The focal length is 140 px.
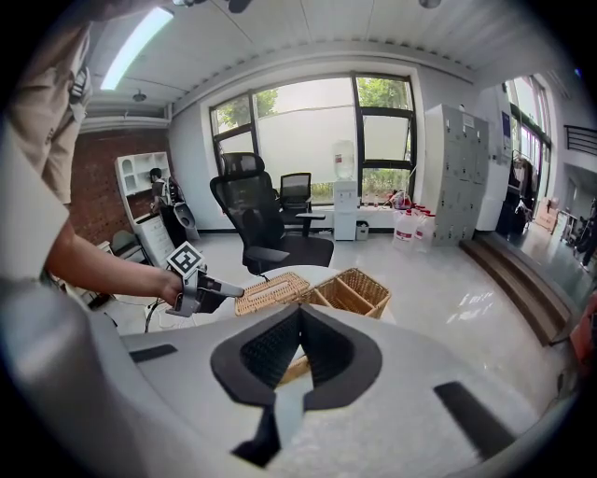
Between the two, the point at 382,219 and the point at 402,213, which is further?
the point at 382,219

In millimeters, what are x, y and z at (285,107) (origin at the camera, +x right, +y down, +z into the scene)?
(-223, -2143, 1876)

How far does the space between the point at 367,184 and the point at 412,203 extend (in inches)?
33.12

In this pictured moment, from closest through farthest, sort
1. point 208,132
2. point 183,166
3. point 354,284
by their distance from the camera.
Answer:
point 354,284 → point 208,132 → point 183,166

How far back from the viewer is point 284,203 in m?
2.16

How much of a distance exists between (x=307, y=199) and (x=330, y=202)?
635 mm

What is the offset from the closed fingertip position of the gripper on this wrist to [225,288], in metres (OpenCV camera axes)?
(-0.172, 0.076, 0.200)

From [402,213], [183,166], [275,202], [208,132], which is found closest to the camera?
[275,202]

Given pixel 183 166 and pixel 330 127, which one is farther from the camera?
pixel 183 166

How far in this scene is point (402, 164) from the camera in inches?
73.17

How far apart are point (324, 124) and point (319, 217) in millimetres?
1859

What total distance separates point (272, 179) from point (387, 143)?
2.07m

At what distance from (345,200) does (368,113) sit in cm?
150.9

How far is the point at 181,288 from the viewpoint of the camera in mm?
242

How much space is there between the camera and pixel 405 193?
1.83 m

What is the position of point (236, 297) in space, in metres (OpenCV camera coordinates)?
(-0.158, 0.156, 0.322)

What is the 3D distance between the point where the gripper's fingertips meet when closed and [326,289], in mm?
261

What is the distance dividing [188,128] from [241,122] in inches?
45.80

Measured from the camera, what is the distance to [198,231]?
3.04 m

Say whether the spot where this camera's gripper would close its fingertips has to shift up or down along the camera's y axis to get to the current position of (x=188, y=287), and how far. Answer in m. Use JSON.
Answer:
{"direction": "down", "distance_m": 0.057}

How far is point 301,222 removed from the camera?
174.5 cm

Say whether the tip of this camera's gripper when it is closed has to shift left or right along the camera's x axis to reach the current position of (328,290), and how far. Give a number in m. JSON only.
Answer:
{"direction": "right", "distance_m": 0.084}

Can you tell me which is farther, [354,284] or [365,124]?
[365,124]

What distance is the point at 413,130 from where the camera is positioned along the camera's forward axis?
5.094ft

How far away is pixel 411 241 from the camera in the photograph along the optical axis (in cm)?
154.7

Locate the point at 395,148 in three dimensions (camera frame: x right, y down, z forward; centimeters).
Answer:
(156.7, -142.0, 182.7)

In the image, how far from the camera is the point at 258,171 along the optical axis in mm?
983
